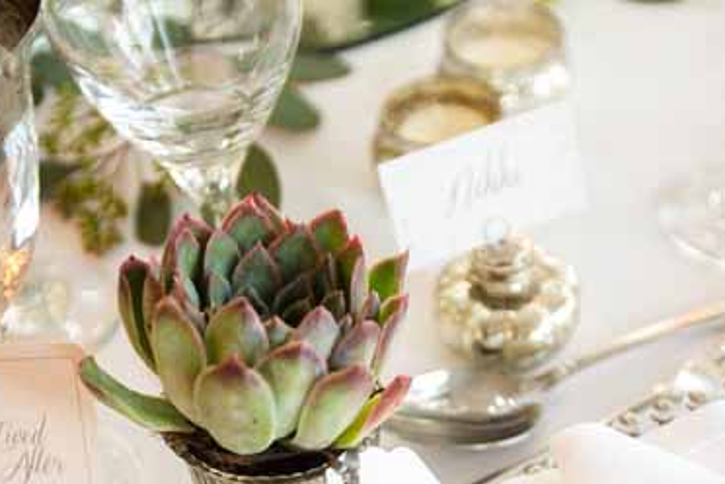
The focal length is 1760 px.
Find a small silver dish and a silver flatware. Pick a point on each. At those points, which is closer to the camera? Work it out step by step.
Small silver dish: at (433, 114), depth ≈ 76.7 cm
Silver flatware: at (521, 393), depth ≈ 68.6 cm
Comparison: 68.6 < 76.7
Closer to the camera: silver flatware
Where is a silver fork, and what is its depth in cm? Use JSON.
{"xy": [694, 383], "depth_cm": 68.5}
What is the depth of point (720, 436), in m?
0.58
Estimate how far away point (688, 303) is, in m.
0.73
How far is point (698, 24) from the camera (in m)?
0.89
